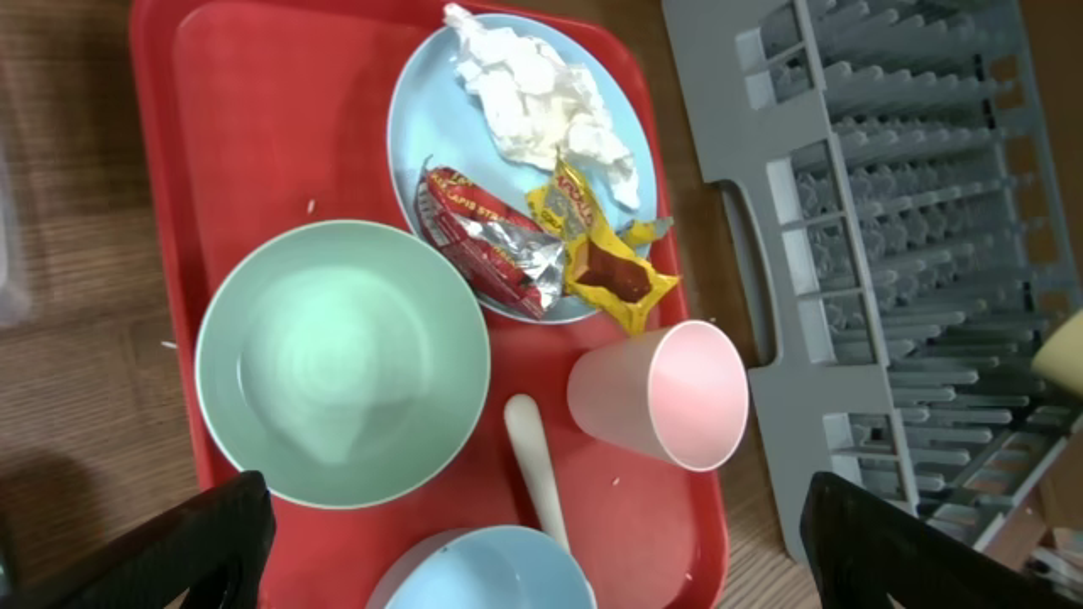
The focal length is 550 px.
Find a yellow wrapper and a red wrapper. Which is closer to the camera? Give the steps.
Yellow wrapper: pixel (611, 278), depth ≈ 30.5 cm
Red wrapper: pixel (486, 237), depth ≈ 26.2 cm
Compare the depths: 26.2 < 30.5
Closer: red wrapper
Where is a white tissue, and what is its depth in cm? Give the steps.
Pixel: (547, 115)
Edge pixels: (519, 162), (561, 59)
Size in the image = √((561 − 519)² + (162 − 59)²) = 111 px
True size ≈ 6.2 cm
Depth = focal length × true size / size in the image = 550 × 6.2 / 111 = 30.7 cm
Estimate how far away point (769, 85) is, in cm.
38.9
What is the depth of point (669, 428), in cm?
31.5
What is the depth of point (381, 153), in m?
0.29
